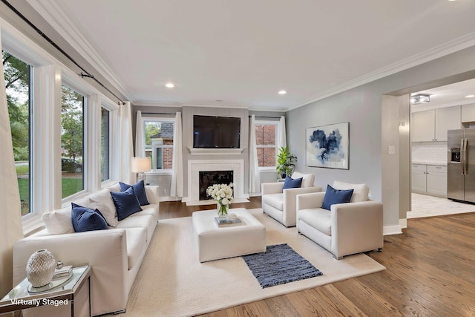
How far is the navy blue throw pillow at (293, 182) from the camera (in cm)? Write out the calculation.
Edges: (284, 182), (301, 182)
Actual size ≈ 35.0 cm
Size in pixels = 301 - 284 = 17 px
Focal length ≈ 210 px
Distance from the camera = focal length * actual size / size in pixels = 210 * 35.0 / 17 = 432.4 cm
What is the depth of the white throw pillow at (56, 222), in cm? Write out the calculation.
Edges: (42, 219), (71, 216)
Actual size ≈ 25.3 cm
Size in pixels = sqrt((71 - 42)^2 + (219 - 216)^2) = 29 px
Distance from the camera = focal length * actual size / size in pixels = 210 * 25.3 / 29 = 183.2 cm
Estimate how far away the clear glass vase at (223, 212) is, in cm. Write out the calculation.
Edges: (223, 204), (223, 218)
Actual size ≈ 19.7 cm
Size in pixels = 218 - 204 = 14 px
Distance from the camera = focal length * actual size / size in pixels = 210 * 19.7 / 14 = 295.5 cm
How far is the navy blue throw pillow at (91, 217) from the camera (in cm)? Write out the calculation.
Edges: (71, 220), (106, 220)
Actual size ≈ 31.8 cm
Size in pixels = 106 - 71 = 35 px
Distance from the camera = focal length * actual size / size in pixels = 210 * 31.8 / 35 = 190.8 cm
